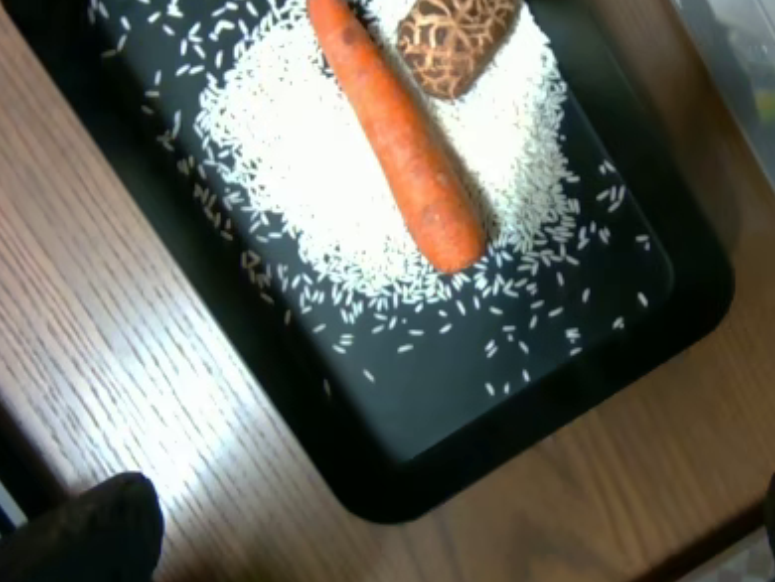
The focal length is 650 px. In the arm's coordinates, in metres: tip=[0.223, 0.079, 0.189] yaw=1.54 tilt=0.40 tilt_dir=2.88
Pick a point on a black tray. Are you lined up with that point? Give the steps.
Black tray: at (420, 439)
Going straight down, the gripper lands at: (420, 323)
Gap right in the picture ≈ 0.000 m
Gap up in the picture ≈ -0.055 m
Picture right, in the arm's axes = (cos(yaw), sin(yaw)) = (cos(1.54), sin(1.54)) = (0.031, 1.000)
Picture up, in the arm's axes = (-sin(yaw), cos(yaw)) = (-1.000, 0.031)
Move = gap right × picture right + gap up × picture up = 0.000 × (0.031, 1.000) + (-0.055) × (-1.000, 0.031) = (0.055, -0.002) m
Target = tip + move = (0.223, 0.079) + (0.055, -0.002) = (0.278, 0.077) m
Length of the move = √(0.055² + (-0.002)²) = 0.055 m
Lined up (within 0.02 m)? 0.055 ≥ 0.02, so no
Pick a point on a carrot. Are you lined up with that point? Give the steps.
Carrot: at (398, 128)
Going straight down, the gripper lands at: (420, 323)
Gap right in the picture ≈ -0.011 m
Gap up in the picture ≈ 0.084 m
Picture right, in the arm's axes = (cos(yaw), sin(yaw)) = (cos(1.54), sin(1.54)) = (0.031, 1.000)
Picture up, in the arm's axes = (-sin(yaw), cos(yaw)) = (-1.000, 0.031)
Move = gap right × picture right + gap up × picture up = -0.011 × (0.031, 1.000) + 0.084 × (-1.000, 0.031) = (-0.084, -0.008) m
Target = tip + move = (0.223, 0.079) + (-0.084, -0.008) = (0.139, 0.071) m
Length of the move = √((-0.084)² + (-0.008)²) = 0.084 m
Lined up (within 0.02 m)? 0.084 ≥ 0.02, so no
